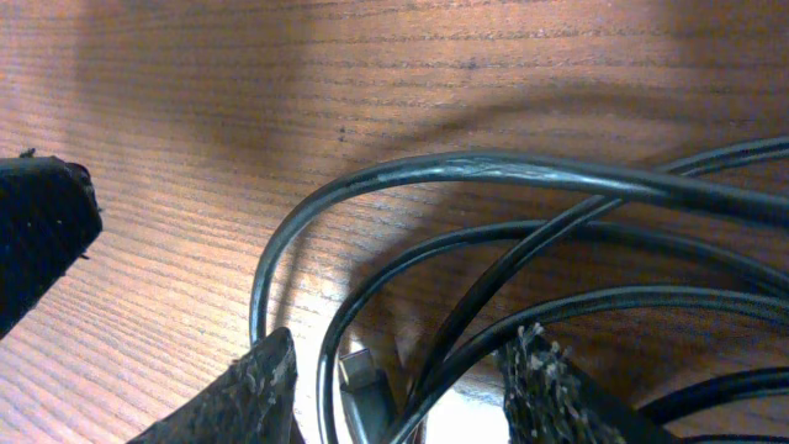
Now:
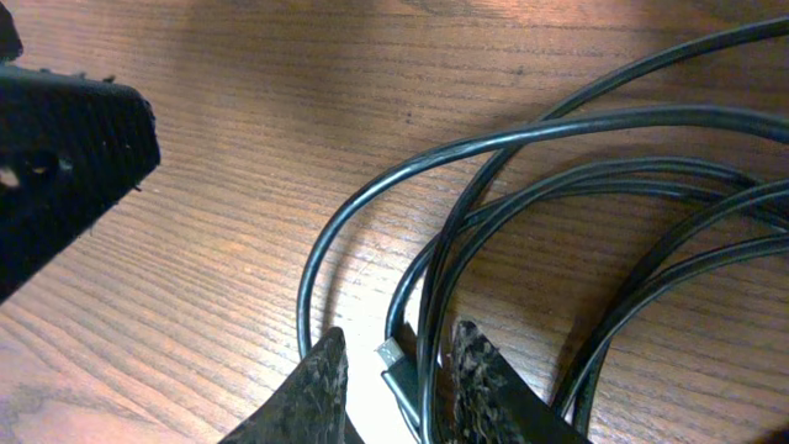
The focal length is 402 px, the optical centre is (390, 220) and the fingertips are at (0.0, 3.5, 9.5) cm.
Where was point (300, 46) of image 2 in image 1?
[215, 54]
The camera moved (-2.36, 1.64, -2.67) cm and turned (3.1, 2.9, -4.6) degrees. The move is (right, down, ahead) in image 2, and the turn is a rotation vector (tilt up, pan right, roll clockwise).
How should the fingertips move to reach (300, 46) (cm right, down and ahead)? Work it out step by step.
Match in image 1: (215, 54)
Lens distortion: small
Corrected for the turn = (215, 54) rotated by (-3.1, -2.9, 4.6) degrees = (208, 61)
Parallax in x = 208 - 300 = -92 px
Pixels from centre = 208 - 390 = -182 px
Depth = (focal length * move right - pixels from centre * move ahead) / parallax = (402 * (-2.36) - (-182) * (-2.67)) / (-92) = (-948.72 - 485.94) / (-92) = -1434.66 / (-92) = 15.6 cm
Right of the camera = (x - centre x) * depth / focal length = (300 - 390) * 15.6 / 402 = -3.5 cm
Down from the camera = (y - centre y) * depth / focal length = (46 - 220) * 15.6 / 402 = -6.8 cm
Offset = (right, down, depth) - fingertips = (-3.5, -6.8, 15.6) - (0.0, 3.5, 9.5) = (-3.5, -10.3, 6.1) cm
If I closed now, would that point be between the fingertips? no
